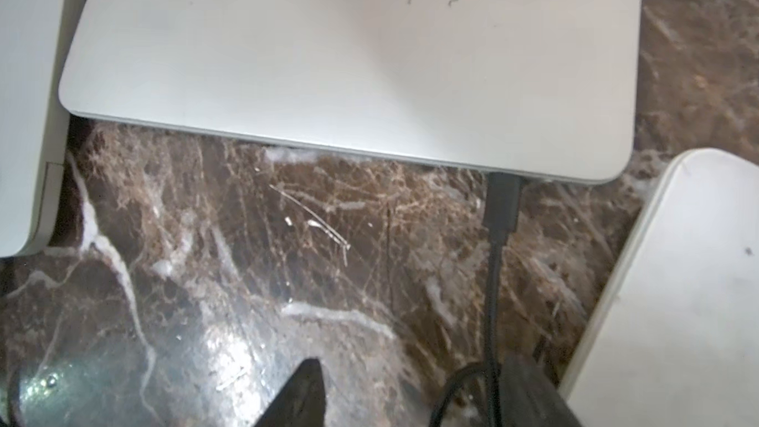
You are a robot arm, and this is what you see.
**Question:** Which is more near to the fingers, the silver laptop at [373, 5] or the black charger plug at [502, 200]?
A) the silver laptop
B) the black charger plug
**Answer:** B

